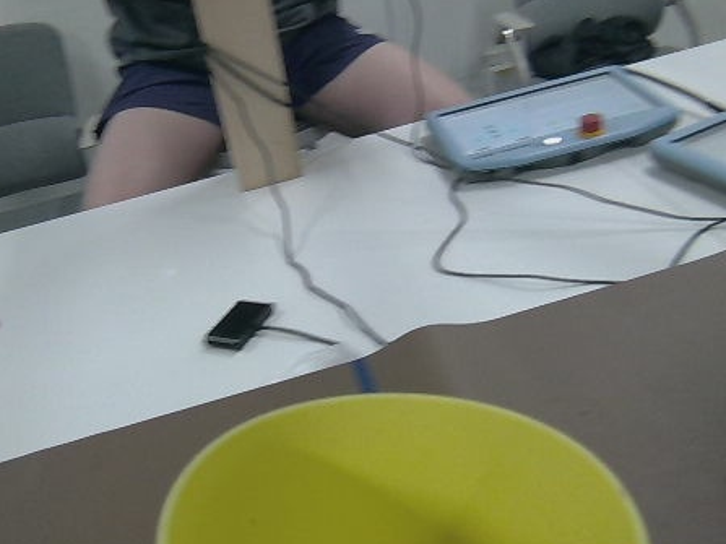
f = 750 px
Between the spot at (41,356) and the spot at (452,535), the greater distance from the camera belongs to the spot at (41,356).
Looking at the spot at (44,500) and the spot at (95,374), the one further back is the spot at (95,374).
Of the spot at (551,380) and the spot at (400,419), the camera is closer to the spot at (400,419).
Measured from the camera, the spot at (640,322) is 55.1 cm away.
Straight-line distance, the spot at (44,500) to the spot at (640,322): 42.8 cm.
